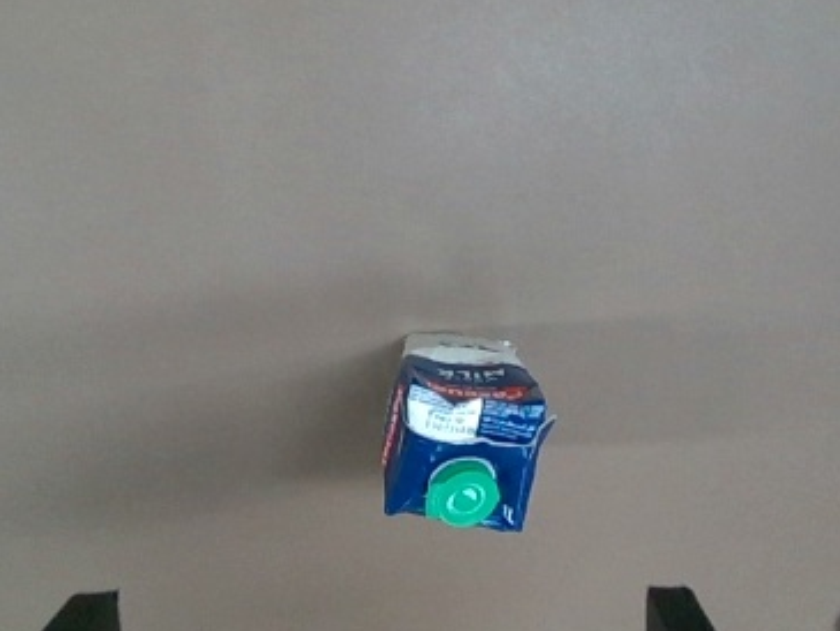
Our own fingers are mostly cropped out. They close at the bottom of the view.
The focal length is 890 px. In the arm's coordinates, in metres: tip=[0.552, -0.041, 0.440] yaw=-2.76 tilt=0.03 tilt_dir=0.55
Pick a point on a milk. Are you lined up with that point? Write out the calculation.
Milk: at (461, 461)
Going straight down, the gripper lands at: (441, 288)
Gap right in the image ≈ 0.013 m
Gap up in the image ≈ -0.055 m
Image right, in the arm's axes = (cos(yaw), sin(yaw)) = (cos(-2.76), sin(-2.76)) = (-0.928, -0.372)
Image up, in the arm's axes = (-sin(yaw), cos(yaw)) = (0.372, -0.928)
Move = gap right * image right + gap up * image up = 0.013 * (-0.928, -0.372) + (-0.055) * (0.372, -0.928) = (-0.033, 0.046) m
New position = tip + move = (0.552, -0.041) + (-0.033, 0.046) = (0.519, 0.005) m
Distance to move = sqrt((-0.033)^2 + 0.046^2) = 0.057 m
Lined up (within 0.02 m)? 0.057 >= 0.02, so no
